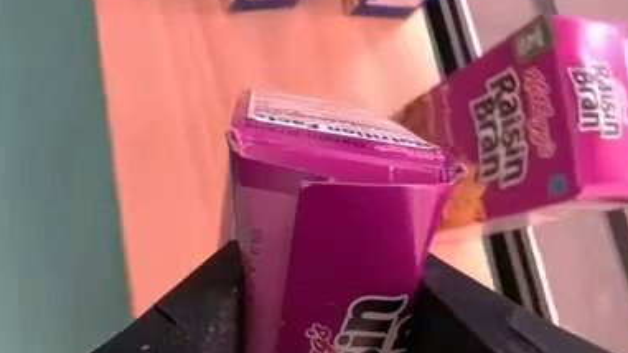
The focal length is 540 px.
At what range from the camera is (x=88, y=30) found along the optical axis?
30.4 centimetres

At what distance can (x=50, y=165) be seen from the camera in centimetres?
27.9

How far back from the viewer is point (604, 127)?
19.5 centimetres

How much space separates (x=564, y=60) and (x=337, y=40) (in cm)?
14.1

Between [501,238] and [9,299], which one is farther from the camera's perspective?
[501,238]

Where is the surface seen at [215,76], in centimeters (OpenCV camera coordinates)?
(-5.3, -5.3, 28.0)

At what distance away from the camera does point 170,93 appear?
0.884 feet

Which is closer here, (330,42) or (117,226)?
(117,226)

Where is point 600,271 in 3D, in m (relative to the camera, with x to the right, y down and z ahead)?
(0.774, 0.257, 1.497)

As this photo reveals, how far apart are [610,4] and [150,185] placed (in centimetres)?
193.1

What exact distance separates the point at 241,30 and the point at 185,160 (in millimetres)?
81

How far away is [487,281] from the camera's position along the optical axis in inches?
12.21

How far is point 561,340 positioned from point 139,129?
22.8cm

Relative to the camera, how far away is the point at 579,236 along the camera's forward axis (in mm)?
1494

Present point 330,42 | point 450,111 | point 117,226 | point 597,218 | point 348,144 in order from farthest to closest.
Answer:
point 597,218
point 330,42
point 117,226
point 450,111
point 348,144

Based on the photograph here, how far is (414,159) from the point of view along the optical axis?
0.08 meters

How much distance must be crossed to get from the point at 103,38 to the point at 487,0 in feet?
4.95

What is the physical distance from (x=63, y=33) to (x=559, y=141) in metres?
0.26

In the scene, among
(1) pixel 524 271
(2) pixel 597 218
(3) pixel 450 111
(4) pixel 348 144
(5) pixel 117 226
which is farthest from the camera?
(2) pixel 597 218

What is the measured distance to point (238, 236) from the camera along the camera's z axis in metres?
0.09

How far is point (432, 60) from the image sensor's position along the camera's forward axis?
1.094 ft

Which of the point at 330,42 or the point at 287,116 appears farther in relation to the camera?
the point at 330,42

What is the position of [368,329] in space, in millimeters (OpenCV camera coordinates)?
(8, 23, 83)
